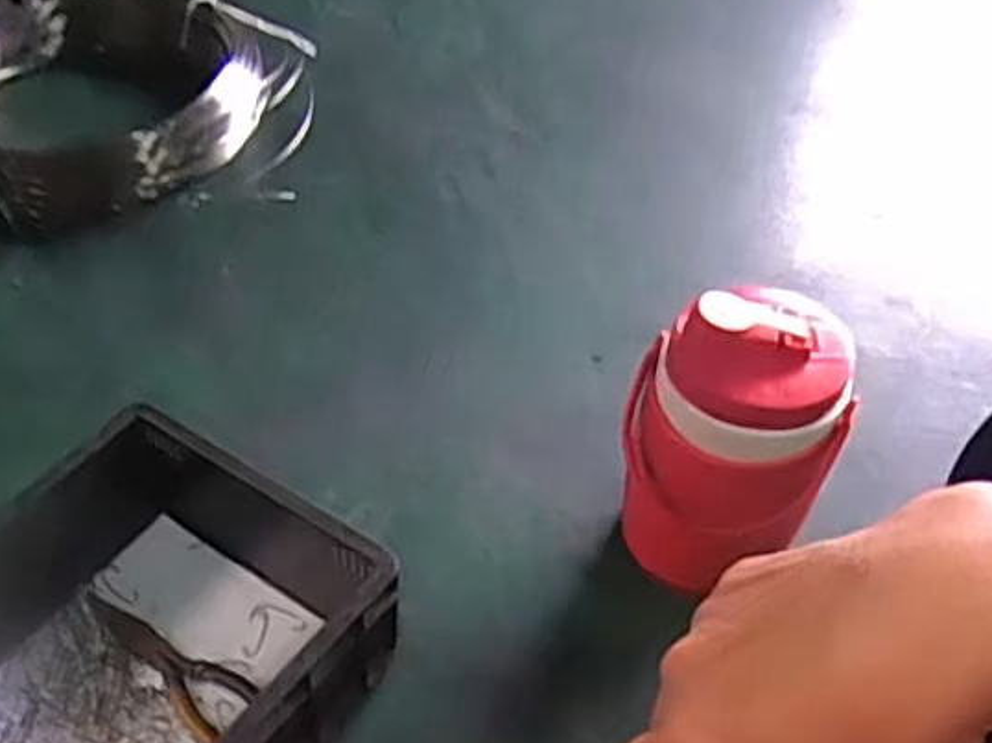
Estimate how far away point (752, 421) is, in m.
0.636
